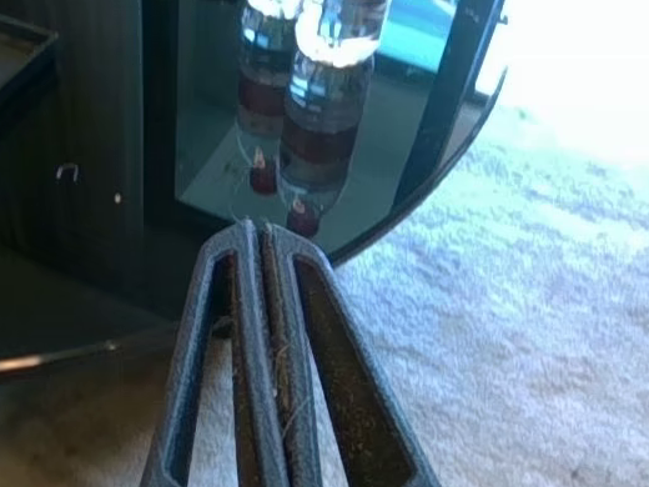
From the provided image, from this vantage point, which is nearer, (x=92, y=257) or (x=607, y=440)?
(x=92, y=257)

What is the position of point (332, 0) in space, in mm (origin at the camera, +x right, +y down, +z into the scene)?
(3, -168, 575)

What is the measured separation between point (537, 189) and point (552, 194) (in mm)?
22

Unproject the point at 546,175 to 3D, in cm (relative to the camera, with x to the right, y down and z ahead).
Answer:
(31.6, -9.8, 125.4)

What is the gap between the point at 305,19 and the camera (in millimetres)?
602

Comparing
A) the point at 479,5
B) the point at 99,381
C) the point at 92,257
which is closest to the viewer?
the point at 92,257

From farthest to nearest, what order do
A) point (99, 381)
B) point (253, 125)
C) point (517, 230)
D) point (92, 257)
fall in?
1. point (517, 230)
2. point (99, 381)
3. point (253, 125)
4. point (92, 257)

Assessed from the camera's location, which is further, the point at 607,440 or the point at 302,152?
the point at 607,440

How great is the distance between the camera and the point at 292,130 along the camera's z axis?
22.45 inches

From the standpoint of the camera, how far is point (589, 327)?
106.8 centimetres

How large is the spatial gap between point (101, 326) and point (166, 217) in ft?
0.30

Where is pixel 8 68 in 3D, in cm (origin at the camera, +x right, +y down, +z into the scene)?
(-22.7, -12.6, 55.7)

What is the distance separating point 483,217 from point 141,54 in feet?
2.24

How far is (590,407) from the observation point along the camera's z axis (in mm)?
985

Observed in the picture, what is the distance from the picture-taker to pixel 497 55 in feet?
2.19

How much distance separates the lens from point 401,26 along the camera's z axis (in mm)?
675

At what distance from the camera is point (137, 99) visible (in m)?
0.57

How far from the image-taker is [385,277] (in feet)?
3.58

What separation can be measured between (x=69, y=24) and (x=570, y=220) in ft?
2.64

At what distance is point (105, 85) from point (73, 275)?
182 mm

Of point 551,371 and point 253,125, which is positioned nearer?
point 253,125

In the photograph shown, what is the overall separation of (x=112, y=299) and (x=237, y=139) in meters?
0.16

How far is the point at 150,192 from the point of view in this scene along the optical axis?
0.51 m
